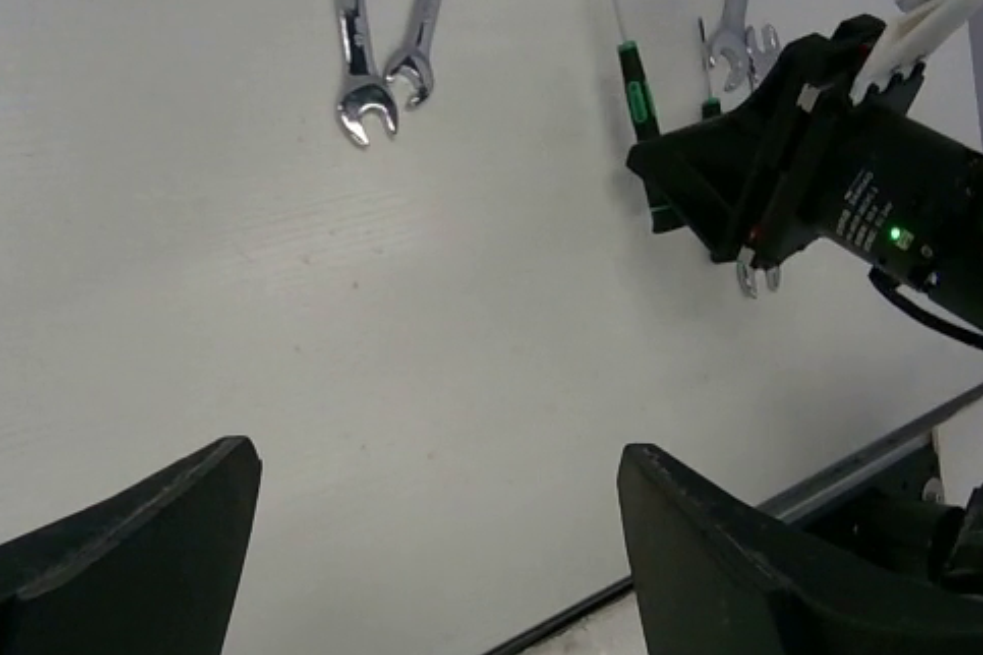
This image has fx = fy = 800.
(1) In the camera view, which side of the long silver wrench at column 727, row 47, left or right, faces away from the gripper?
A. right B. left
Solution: A.
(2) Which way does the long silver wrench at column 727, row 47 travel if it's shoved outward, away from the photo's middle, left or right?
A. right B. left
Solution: A.
